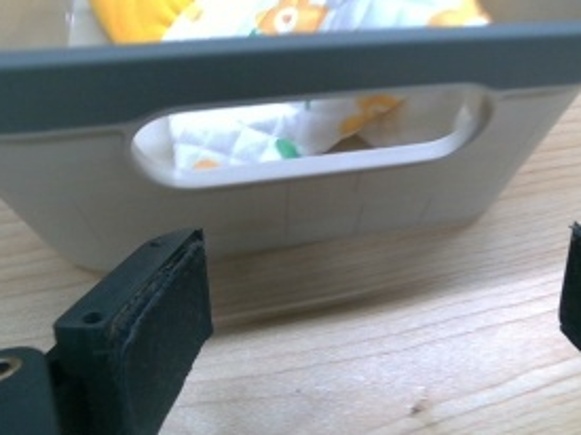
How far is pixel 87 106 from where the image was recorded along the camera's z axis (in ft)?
0.294

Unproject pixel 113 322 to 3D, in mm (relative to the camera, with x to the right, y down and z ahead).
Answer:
(-25, 15, 67)

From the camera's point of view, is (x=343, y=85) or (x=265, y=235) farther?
(x=265, y=235)

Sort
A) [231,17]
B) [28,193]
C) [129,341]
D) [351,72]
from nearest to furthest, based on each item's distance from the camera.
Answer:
1. [129,341]
2. [351,72]
3. [28,193]
4. [231,17]

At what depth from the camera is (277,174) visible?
12.0cm

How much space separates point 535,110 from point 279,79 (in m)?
0.071

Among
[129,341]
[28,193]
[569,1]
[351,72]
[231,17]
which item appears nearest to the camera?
[129,341]

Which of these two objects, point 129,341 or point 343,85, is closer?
point 129,341

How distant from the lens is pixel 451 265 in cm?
16.4

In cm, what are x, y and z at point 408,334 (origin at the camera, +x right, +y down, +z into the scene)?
(3.9, 3.9, 14.9)

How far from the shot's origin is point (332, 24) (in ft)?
0.487

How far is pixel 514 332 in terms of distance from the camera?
0.149m

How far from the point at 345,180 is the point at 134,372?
7.6 centimetres

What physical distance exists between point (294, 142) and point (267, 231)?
0.109 feet

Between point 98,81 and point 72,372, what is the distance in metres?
0.050

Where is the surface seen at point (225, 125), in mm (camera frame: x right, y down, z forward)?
(-22, -32, 162)

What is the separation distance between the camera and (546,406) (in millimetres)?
135

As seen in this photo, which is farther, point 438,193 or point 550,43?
point 438,193

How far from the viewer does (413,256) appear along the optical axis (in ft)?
0.544

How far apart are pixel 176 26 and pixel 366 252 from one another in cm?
11.3

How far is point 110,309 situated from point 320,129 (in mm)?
100

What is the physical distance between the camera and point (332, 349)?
0.478 feet

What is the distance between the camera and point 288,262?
0.537ft
